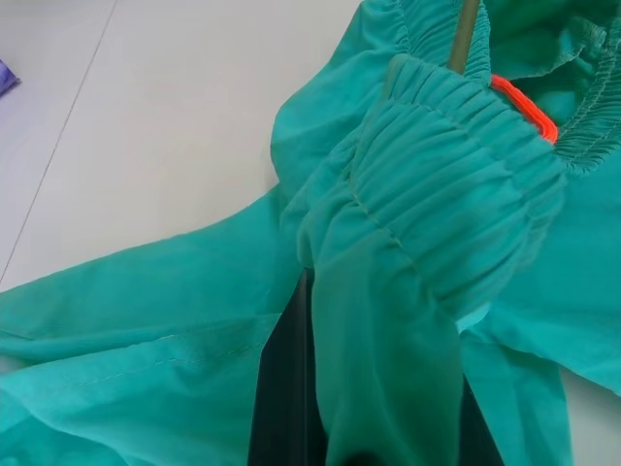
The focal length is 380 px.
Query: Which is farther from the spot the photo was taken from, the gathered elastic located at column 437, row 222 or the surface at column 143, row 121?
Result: the surface at column 143, row 121
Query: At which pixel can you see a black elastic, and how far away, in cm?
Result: not found
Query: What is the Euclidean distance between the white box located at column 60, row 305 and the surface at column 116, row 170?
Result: not in this picture
